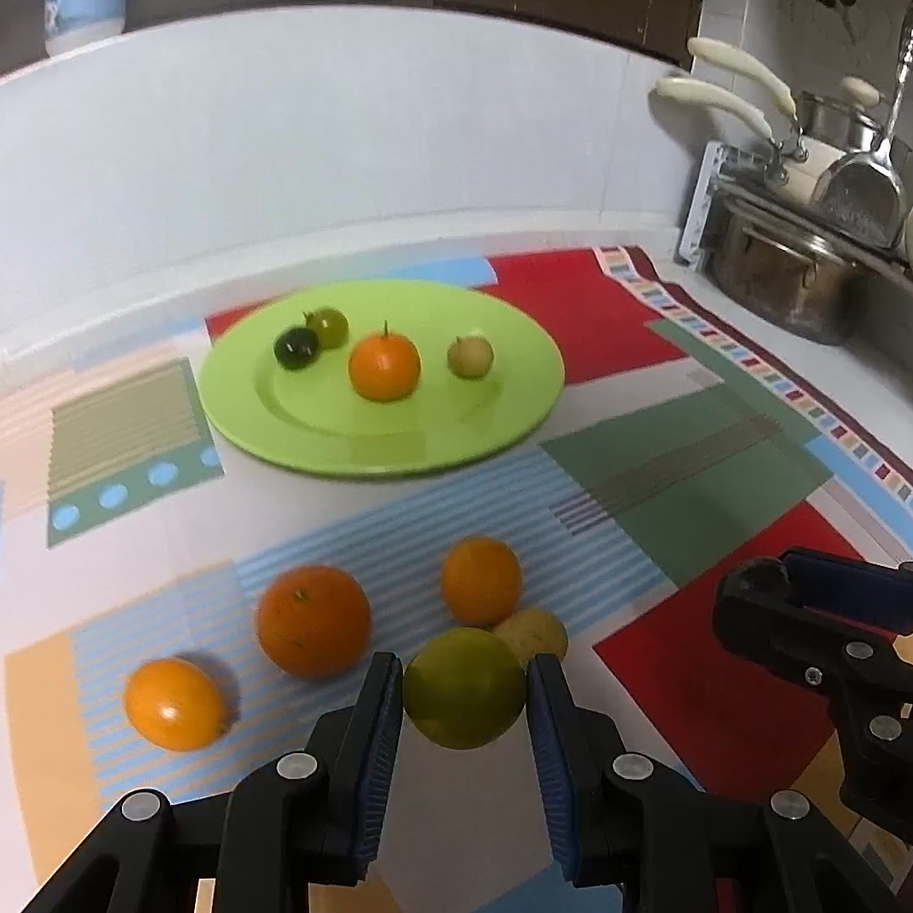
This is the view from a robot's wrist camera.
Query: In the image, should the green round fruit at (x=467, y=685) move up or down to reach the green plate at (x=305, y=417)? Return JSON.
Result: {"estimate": "up"}
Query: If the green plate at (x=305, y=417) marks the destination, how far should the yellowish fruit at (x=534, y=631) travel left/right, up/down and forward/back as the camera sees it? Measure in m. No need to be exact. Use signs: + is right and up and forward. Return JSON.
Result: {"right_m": -0.11, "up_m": 0.10, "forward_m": 0.09}
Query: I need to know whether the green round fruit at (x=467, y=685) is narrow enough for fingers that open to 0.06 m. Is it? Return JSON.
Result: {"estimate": true}
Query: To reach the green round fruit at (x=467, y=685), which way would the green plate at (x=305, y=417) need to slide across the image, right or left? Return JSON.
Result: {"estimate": "right"}
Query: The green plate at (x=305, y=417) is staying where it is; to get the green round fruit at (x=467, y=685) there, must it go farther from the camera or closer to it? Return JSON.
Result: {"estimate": "farther"}
